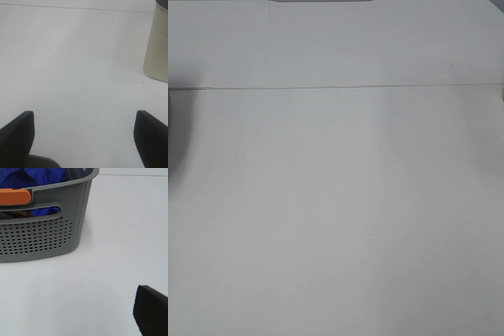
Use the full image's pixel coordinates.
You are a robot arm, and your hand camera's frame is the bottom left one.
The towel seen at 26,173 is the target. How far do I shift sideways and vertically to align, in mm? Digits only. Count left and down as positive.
[+58, -68]
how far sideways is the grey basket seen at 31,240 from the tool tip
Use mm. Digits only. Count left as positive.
+41
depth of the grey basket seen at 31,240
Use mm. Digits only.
391
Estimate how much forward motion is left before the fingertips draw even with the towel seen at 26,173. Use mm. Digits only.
398
